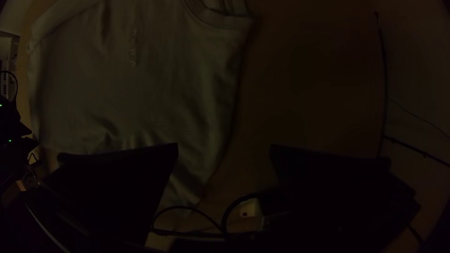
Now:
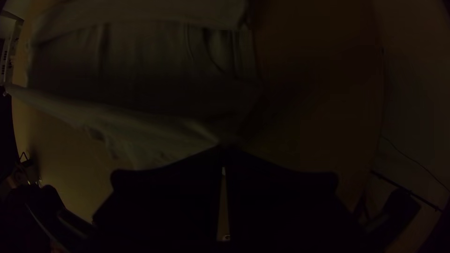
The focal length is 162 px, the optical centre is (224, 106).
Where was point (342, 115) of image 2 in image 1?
[341, 48]
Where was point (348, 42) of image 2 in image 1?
out of view
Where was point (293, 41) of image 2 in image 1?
out of view
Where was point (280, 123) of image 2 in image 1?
[279, 54]
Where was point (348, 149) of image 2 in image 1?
[355, 84]
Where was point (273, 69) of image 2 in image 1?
[263, 6]
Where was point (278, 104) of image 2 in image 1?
[274, 35]
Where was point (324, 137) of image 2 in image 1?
[327, 68]
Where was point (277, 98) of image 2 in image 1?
[271, 31]
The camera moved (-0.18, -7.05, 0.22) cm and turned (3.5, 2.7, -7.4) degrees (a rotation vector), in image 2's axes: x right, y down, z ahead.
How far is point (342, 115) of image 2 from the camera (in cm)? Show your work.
Same point in image 1: (341, 48)
Lens distortion: too large to triangulate
Depth by eye ≈ 20.5 cm
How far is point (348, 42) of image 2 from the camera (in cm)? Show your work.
Same point in image 1: out of view, so can't triangulate
Depth by eye ≈ 19.5 cm
